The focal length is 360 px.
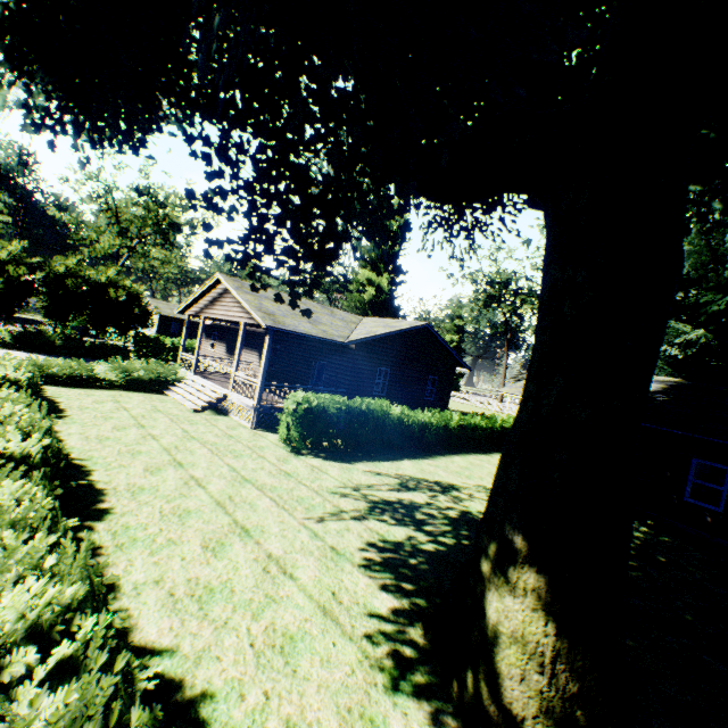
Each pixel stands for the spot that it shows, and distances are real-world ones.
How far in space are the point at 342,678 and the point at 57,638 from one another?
3.16 meters

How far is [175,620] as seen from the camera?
493cm

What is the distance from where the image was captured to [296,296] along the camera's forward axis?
21.7 feet

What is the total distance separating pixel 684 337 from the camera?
887 inches

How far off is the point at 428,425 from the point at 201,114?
14.9m

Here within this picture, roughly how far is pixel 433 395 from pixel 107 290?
86.1 ft

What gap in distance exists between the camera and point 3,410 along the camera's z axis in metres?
7.97

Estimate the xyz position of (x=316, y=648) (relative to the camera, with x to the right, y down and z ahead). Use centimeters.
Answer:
(-64, 385, 492)

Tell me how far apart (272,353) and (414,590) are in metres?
20.2

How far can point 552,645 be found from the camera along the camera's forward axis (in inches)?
157

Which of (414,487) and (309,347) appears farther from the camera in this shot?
(309,347)

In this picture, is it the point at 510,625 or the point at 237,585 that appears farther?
the point at 237,585

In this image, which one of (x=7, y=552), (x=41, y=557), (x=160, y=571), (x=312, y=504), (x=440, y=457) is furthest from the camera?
(x=440, y=457)

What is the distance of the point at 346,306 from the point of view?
36.5 meters

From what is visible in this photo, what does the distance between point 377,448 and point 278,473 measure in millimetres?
6367

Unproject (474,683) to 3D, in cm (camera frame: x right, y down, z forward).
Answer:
(131, 376, 429)

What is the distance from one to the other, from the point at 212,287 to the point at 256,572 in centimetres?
1696

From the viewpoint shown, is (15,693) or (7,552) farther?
(7,552)

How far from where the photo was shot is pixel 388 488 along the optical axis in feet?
38.2

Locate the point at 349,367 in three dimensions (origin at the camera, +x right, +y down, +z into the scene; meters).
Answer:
(-0.75, 0.21, 19.08)

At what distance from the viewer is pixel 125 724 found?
2.90 m

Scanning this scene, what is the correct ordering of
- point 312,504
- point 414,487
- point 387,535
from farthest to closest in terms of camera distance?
point 414,487, point 312,504, point 387,535

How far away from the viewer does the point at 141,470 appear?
9.44 meters
